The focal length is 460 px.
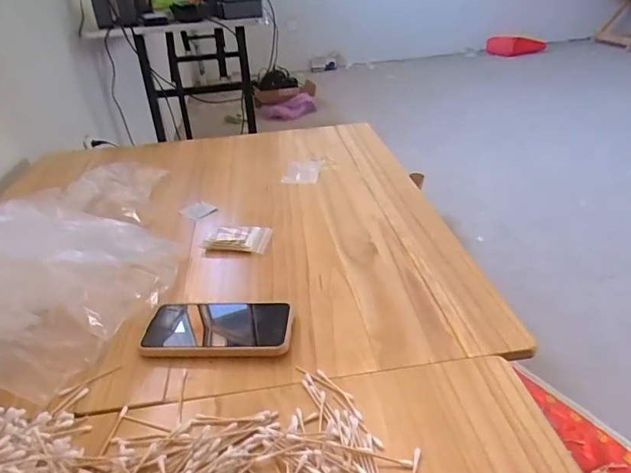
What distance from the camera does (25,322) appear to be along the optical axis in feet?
1.676

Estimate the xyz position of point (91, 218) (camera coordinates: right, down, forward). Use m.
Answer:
(-0.343, -0.027, 0.706)

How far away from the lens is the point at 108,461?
1.309 feet

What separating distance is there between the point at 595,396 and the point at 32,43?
1939 mm

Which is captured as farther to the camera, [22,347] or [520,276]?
[520,276]

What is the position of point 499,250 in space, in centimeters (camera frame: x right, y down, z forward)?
(64.0, 4.8, 161.9)

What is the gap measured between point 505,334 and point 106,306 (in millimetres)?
452

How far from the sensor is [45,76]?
5.155 feet

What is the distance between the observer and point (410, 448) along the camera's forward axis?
15.70 inches

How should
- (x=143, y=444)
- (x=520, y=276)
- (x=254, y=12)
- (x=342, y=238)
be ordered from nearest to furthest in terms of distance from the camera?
(x=143, y=444)
(x=342, y=238)
(x=520, y=276)
(x=254, y=12)

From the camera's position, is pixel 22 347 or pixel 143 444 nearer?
pixel 143 444

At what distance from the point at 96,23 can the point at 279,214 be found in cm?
143.8

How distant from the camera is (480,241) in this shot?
65.92 inches

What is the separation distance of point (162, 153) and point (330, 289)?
0.739 m

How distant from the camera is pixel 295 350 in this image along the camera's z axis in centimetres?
50.4

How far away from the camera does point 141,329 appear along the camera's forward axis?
0.540 metres

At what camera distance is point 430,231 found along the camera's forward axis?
0.715 m

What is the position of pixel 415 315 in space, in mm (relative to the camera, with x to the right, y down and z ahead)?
(119, 94, 550)

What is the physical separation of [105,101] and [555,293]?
1728mm

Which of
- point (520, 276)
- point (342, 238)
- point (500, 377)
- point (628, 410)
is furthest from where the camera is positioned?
point (520, 276)

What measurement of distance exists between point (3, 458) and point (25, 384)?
0.552ft

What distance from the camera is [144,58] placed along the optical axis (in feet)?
5.874

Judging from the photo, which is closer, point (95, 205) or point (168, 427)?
point (168, 427)
